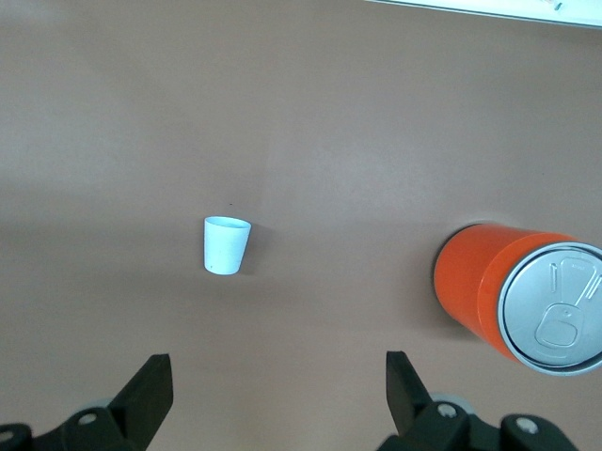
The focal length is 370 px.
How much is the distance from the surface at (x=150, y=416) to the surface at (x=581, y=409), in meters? I get 0.813 m.
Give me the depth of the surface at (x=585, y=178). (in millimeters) 624 mm, roughly.
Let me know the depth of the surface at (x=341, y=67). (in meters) It's 0.613 m away.
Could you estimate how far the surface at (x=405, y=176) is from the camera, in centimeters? 62.8 cm from the camera.
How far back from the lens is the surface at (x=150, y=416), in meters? Close to 0.131 m.
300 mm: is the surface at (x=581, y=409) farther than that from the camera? Yes
